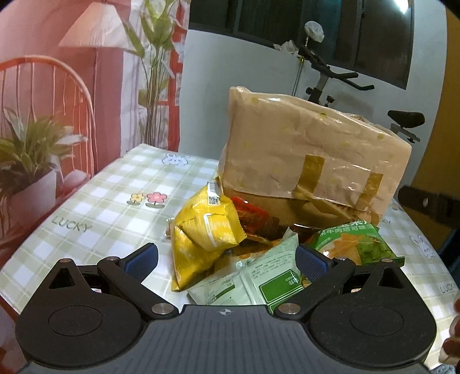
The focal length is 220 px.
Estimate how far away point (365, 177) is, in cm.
26.7
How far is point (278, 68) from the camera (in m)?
1.404
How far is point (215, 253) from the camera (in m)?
0.246
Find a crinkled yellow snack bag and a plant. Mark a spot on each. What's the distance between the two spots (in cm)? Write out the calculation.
Crinkled yellow snack bag: pixel (208, 227), depth: about 24.0 cm
Plant: pixel (157, 25), depth: about 51.0 cm
Gap across the image: about 61.8 cm
Depth gap = 51.0 - 24.0 = 27.0 cm
Distance = sqrt(gap across the image^2 + depth gap^2) = sqrt(61.8^2 + 27.0^2) = 67.4 cm
